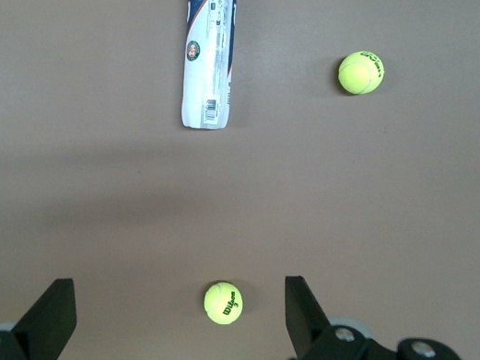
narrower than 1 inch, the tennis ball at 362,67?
No.

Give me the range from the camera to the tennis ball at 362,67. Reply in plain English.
That's 21.4 inches.

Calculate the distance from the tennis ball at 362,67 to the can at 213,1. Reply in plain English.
Best guess: 9.8 inches.

